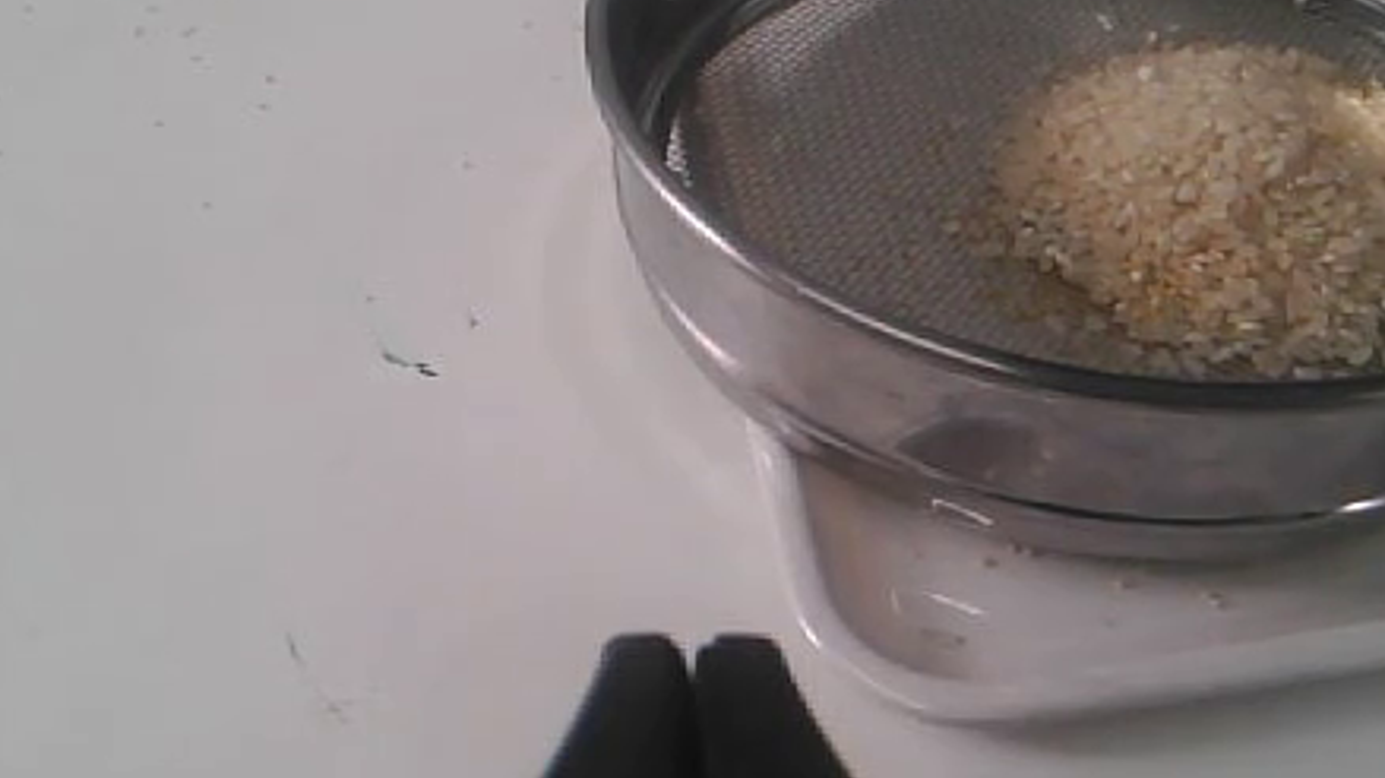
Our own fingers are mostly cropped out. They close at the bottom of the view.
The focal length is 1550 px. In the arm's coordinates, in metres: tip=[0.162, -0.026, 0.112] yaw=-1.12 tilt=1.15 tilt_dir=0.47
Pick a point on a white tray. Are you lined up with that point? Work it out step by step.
White tray: pixel (969, 627)
Where the gripper would land if it went straight down: below the image
Offset right in the image: about 0.048 m
Offset up in the image: about 0.094 m
Image right, in the arm's axes = (cos(yaw), sin(yaw)) = (cos(-1.12), sin(-1.12)) = (0.436, -0.900)
Image up, in the arm's axes = (-sin(yaw), cos(yaw)) = (0.900, 0.436)
Move = offset right * image right + offset up * image up = 0.048 * (0.436, -0.900) + 0.094 * (0.900, 0.436) = (0.106, -0.002) m
Target = tip + move = (0.162, -0.026) + (0.106, -0.002) = (0.268, -0.028) m
Distance to move = sqrt(0.106^2 + (-0.002)^2) = 0.106 m
Lined up (within 0.02 m)? 0.106 >= 0.02, so no
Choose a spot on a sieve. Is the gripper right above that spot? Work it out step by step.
Sieve: pixel (830, 11)
Where the gripper would land if it went straight down: below the image
Offset right in the image: about 0.035 m
Offset up in the image: about 0.266 m
Image right, in the arm's axes = (cos(yaw), sin(yaw)) = (cos(-1.12), sin(-1.12)) = (0.436, -0.900)
Image up, in the arm's axes = (-sin(yaw), cos(yaw)) = (0.900, 0.436)
Move = offset right * image right + offset up * image up = 0.035 * (0.436, -0.900) + 0.266 * (0.900, 0.436) = (0.255, 0.084) m
Target = tip + move = (0.162, -0.026) + (0.255, 0.084) = (0.417, 0.058) m
Distance to move = sqrt(0.255^2 + 0.084^2) = 0.268 m
Lined up (within 0.02 m)? 0.268 >= 0.02, so no
